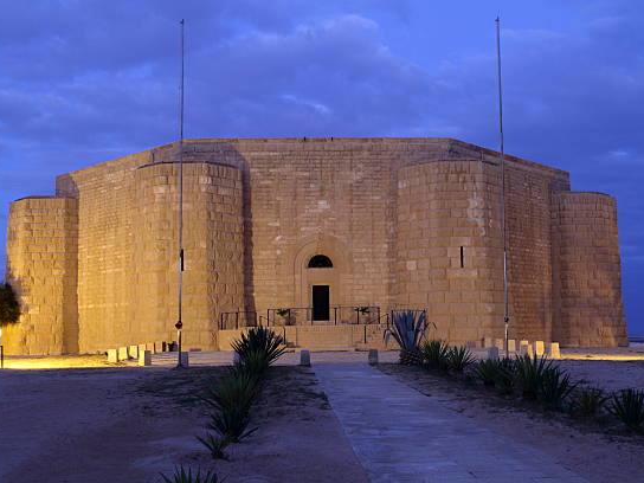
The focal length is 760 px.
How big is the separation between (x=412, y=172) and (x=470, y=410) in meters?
21.4

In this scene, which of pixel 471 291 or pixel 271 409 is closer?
pixel 271 409

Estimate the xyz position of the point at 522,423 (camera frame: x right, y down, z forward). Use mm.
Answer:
(3027, 2741, 11550)

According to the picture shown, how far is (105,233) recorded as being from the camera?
37622 mm

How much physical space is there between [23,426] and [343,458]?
590 centimetres

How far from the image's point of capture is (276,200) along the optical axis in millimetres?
34832

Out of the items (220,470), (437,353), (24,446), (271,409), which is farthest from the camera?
(437,353)

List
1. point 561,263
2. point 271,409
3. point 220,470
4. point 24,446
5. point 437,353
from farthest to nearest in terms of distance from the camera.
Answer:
point 561,263 > point 437,353 > point 271,409 > point 24,446 > point 220,470

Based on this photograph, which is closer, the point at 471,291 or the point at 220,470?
the point at 220,470

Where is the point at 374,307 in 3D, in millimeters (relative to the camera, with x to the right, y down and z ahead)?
(2360, 2944, 34265)

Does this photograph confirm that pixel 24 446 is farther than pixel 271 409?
No

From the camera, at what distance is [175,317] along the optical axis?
105ft

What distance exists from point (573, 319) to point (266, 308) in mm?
15602

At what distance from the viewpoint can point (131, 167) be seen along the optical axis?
36944 mm

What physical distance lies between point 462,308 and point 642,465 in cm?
2347

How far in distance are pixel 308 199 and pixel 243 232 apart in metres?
3.34

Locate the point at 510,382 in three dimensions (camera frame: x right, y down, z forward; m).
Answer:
(3.59, 2.69, 14.57)

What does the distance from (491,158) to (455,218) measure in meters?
7.00

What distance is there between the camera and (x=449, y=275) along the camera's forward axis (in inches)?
1265

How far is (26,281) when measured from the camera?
38.0 m

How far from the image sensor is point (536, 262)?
37.6 metres

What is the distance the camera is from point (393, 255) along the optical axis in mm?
34583

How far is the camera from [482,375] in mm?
16287
